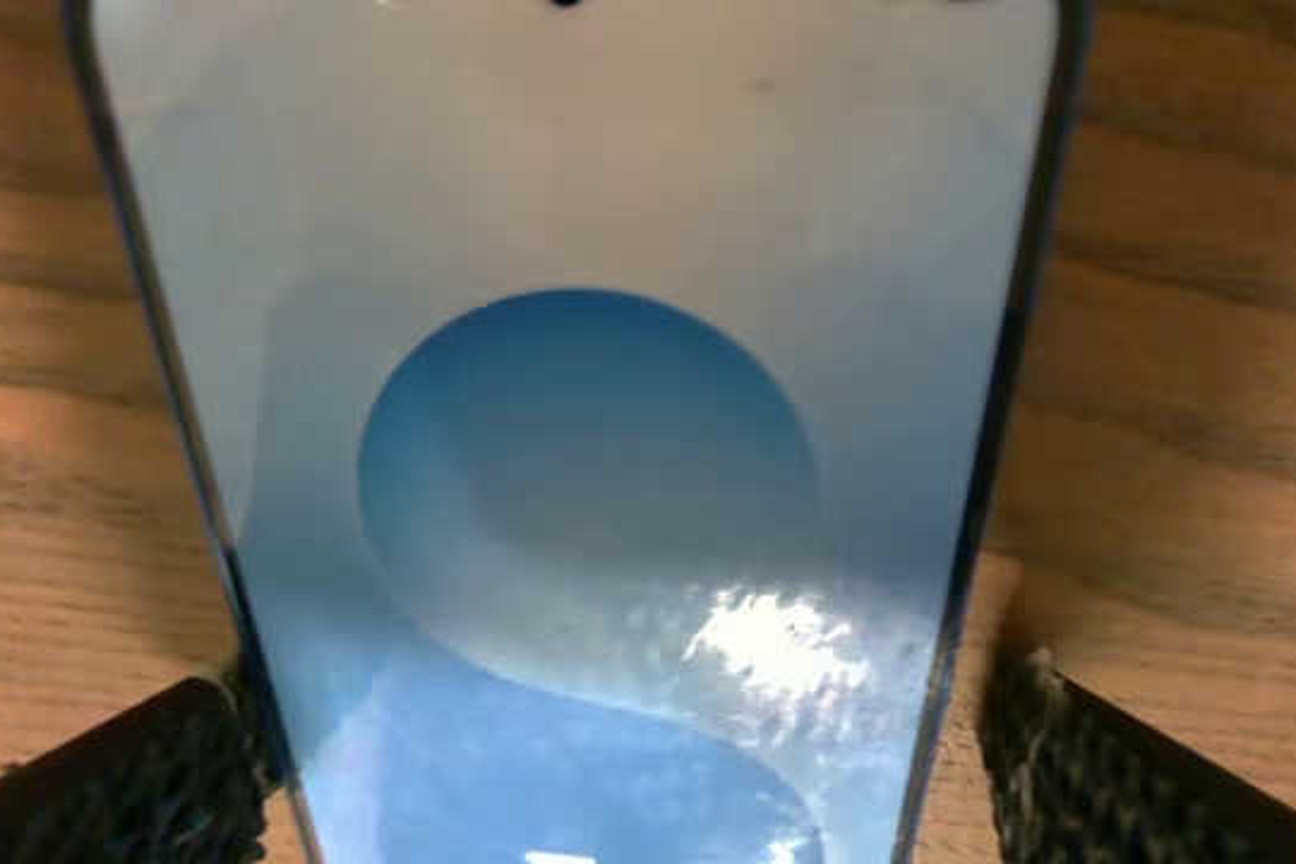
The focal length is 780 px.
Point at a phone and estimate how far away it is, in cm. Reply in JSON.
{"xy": [589, 253], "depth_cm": 7.0}
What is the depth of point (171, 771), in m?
0.079
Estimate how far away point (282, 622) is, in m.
0.088
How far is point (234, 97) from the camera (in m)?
0.066
